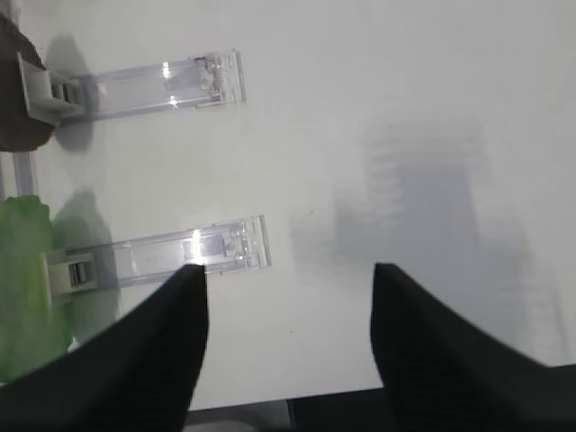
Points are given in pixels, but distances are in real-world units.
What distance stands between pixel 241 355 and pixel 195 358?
0.741ft

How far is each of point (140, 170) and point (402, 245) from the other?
20.2 centimetres

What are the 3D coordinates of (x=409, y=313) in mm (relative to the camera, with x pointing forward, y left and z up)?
(91, -25, -23)

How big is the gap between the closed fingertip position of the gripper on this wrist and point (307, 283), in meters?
0.20

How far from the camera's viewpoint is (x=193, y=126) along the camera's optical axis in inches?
12.93

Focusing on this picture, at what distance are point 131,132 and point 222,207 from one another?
8.8cm

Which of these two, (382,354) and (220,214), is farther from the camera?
(220,214)

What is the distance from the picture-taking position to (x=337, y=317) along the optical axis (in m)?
0.32

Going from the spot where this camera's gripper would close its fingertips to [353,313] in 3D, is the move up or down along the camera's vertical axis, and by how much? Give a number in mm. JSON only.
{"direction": "down", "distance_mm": 56}

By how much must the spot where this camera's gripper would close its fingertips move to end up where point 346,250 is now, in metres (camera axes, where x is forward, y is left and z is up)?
(0.200, -0.042, -0.011)

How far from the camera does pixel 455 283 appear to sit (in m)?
0.32

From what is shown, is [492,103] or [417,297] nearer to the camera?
[417,297]

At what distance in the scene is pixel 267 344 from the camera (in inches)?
12.69

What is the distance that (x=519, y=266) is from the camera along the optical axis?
0.32 metres

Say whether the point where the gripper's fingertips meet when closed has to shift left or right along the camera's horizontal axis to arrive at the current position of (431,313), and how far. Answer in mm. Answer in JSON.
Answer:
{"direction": "right", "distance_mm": 29}

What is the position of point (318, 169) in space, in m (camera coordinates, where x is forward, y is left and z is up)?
(0.325, -0.020, 0.024)

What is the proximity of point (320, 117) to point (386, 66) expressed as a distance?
0.06m

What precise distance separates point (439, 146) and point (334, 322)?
0.15 meters

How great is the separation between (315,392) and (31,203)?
23.3 cm

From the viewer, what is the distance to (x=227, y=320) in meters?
0.32

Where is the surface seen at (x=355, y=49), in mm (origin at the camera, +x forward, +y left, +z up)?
(325, -48, 113)

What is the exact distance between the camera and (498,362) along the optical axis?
72mm

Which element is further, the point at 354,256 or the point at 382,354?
the point at 354,256

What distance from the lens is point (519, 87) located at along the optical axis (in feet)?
1.05

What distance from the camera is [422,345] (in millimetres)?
84
